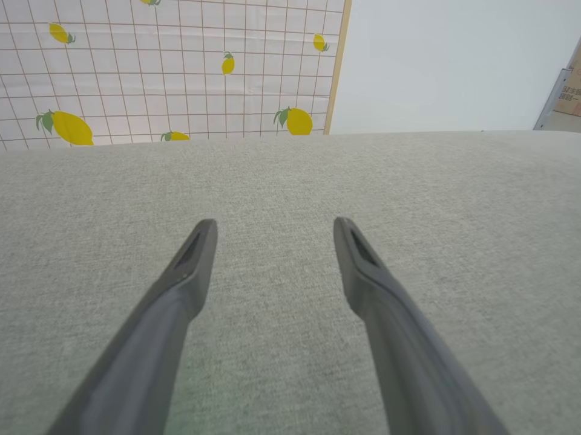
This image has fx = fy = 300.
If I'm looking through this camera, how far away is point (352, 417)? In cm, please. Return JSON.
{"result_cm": 10.7}
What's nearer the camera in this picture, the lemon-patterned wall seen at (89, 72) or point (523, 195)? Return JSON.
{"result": "point (523, 195)"}
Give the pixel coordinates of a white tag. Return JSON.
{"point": null}
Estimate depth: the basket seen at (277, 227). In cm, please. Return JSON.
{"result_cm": null}
